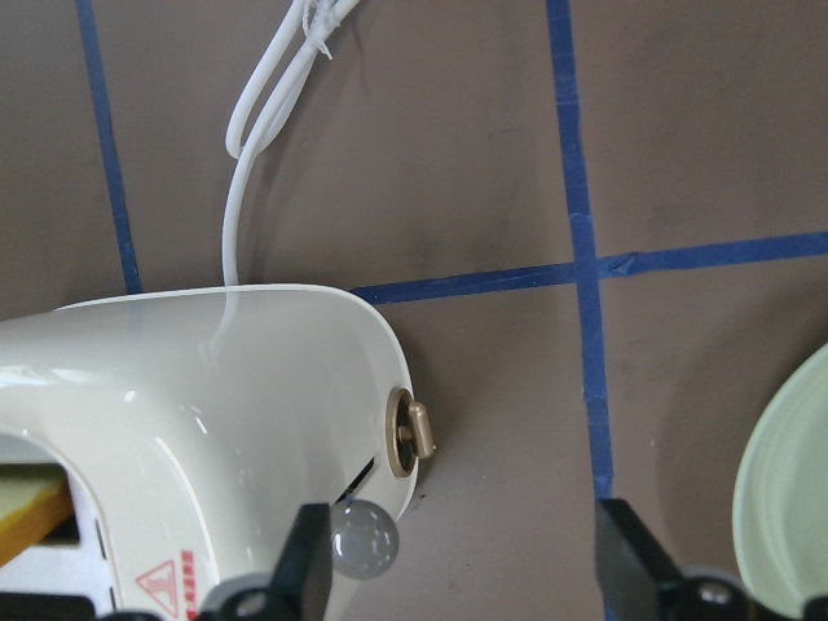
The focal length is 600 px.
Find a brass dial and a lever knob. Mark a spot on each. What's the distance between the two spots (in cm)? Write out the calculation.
Brass dial: at (414, 434), depth ~ 27.2 cm
Lever knob: at (362, 541), depth ~ 17.2 cm
Gap across the image ~ 1.7 cm
Depth gap = 27.2 - 17.2 = 10.0 cm
Total distance = sqrt(gap across the image**2 + depth gap**2) = sqrt(1.7**2 + 10.0**2) = 10.1 cm
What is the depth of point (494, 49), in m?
0.274
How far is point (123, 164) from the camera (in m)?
0.326
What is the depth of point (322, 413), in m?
0.207
